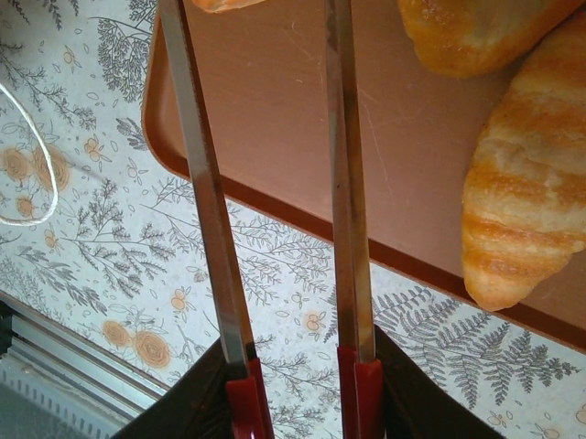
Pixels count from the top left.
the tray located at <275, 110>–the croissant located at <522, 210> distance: 14.4 centimeters.
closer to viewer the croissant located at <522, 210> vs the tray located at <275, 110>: The croissant.
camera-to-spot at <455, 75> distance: 17.0 centimeters.
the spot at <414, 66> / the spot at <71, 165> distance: 26.7 centimeters.
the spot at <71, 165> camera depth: 28.8 centimeters.
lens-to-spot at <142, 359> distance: 33.3 centimeters.
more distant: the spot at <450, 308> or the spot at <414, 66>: The spot at <450, 308>.
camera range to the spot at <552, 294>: 20.3 centimeters.
